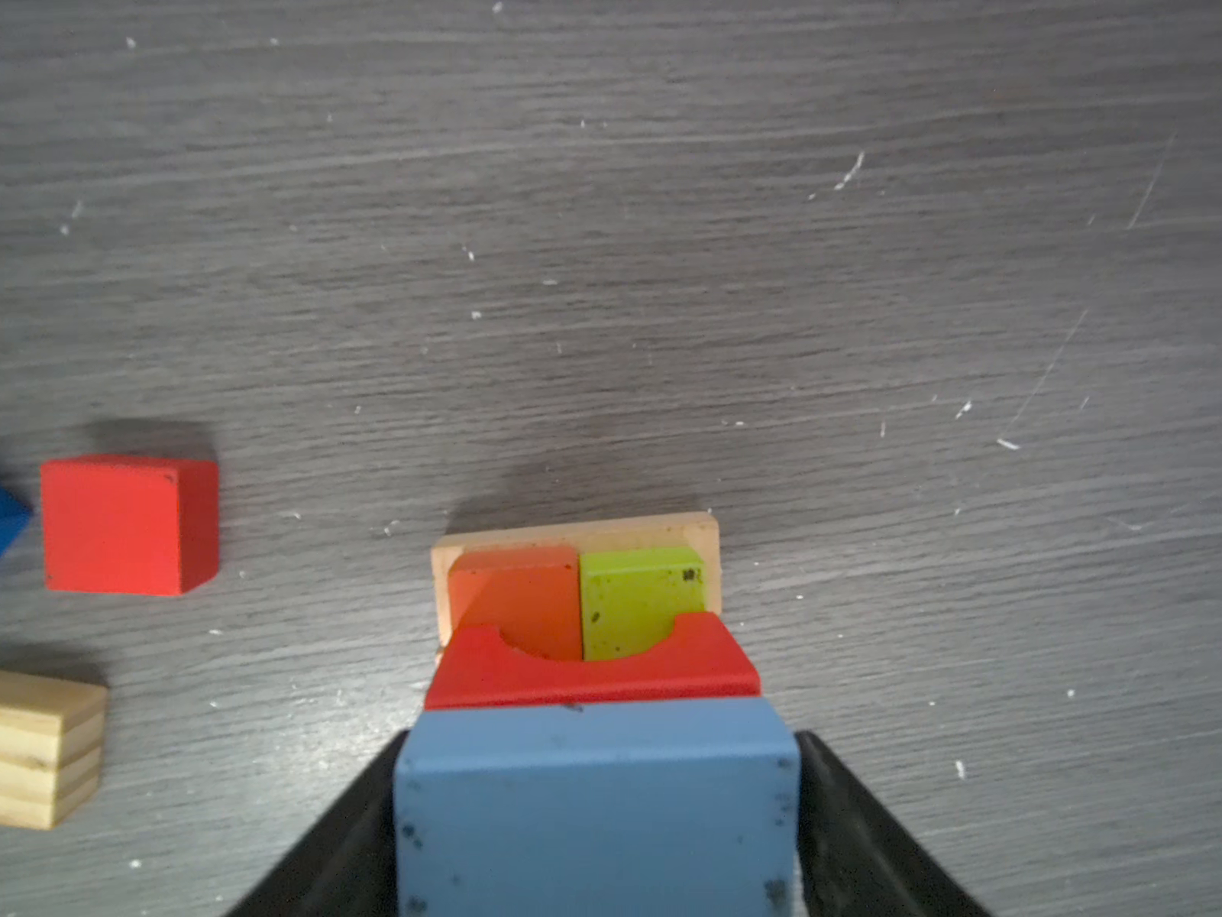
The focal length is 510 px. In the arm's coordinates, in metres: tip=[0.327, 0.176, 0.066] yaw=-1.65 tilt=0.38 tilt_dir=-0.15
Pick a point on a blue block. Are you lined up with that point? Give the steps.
Blue block: pixel (606, 810)
Going straight down, the gripper lands at: (610, 752)
Offset right in the image ≈ -0.001 m
Offset up in the image ≈ 0.005 m (measured in the arm's xy plane; from this camera angle, the point appears below the landing spot)
Image right, in the arm's axes = (cos(yaw), sin(yaw)) = (cos(-1.65), sin(-1.65)) = (-0.079, -0.997)
Image up, in the arm's axes = (-sin(yaw), cos(yaw)) = (0.997, -0.079)
Move = offset right × image right + offset up × image up = -0.001 × (-0.079, -0.997) + 0.005 × (0.997, -0.079) = (0.005, 0.001) m
Target = tip + move = (0.327, 0.176) + (0.005, 0.001) = (0.332, 0.177) m
Distance to move = √(0.005² + 0.001²) = 0.005 m
Lined up (within 0.02 m)? 0.005 < 0.02, so yes
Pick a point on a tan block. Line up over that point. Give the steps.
Tan block: pixel (683, 529)
Going straight down, the gripper lands at: (610, 752)
Offset right in the image ≈ 0.020 m
Offset up in the image ≈ 0.030 m
Image right, in the arm's axes = (cos(yaw), sin(yaw)) = (cos(-1.65), sin(-1.65)) = (-0.079, -0.997)
Image up, in the arm's axes = (-sin(yaw), cos(yaw)) = (0.997, -0.079)
Move = offset right × image right + offset up × image up = 0.020 × (-0.079, -0.997) + 0.030 × (0.997, -0.079) = (0.028, -0.022) m
Target = tip + move = (0.327, 0.176) + (0.028, -0.022) = (0.355, 0.154) m
Distance to move = √(0.028² + (-0.022)²) = 0.036 m
Already lined up (within 0.02 m)? 0.036 ≥ 0.02, so no
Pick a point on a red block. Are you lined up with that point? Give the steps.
Red block: pixel (128, 510)
Going straight down, the gripper lands at: (610, 752)
Offset right in the image ≈ -0.113 m
Offset up in the image ≈ 0.037 m
Image right, in the arm's axes = (cos(yaw), sin(yaw)) = (cos(-1.65), sin(-1.65)) = (-0.079, -0.997)
Image up, in the arm's axes = (-sin(yaw), cos(yaw)) = (0.997, -0.079)
Move = offset right × image right + offset up × image up = -0.113 × (-0.079, -0.997) + 0.037 × (0.997, -0.079) = (0.046, 0.110) m
Target = tip + move = (0.327, 0.176) + (0.046, 0.110) = (0.373, 0.286) m
Distance to move = √(0.046² + 0.110²) = 0.119 m
Lined up (within 0.02 m)? 0.119 ≥ 0.02, so no
